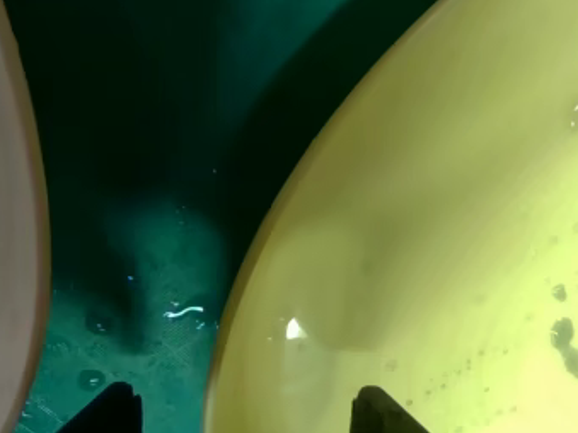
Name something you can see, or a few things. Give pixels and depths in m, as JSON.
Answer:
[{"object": "tray", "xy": [144, 164], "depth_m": 0.086}]

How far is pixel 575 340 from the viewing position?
4.75 inches

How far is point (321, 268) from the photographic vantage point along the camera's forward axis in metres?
0.098

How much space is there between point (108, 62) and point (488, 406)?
0.105 metres

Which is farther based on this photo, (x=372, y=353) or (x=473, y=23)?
(x=372, y=353)

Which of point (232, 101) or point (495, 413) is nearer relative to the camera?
point (232, 101)

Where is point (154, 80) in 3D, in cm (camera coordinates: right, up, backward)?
(-2.0, 2.0, -8.0)

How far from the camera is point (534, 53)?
0.091m

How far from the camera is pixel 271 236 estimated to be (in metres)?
0.093

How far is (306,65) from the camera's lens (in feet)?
0.272

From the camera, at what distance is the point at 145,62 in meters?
0.079

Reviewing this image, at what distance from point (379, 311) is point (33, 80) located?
7.0 centimetres

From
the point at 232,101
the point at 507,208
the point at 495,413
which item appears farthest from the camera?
the point at 495,413

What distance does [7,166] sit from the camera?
3.07 inches

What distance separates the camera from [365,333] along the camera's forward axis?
10.4 centimetres

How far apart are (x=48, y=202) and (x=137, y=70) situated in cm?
2.6

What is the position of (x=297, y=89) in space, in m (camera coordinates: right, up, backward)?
(0.001, 0.019, -0.084)
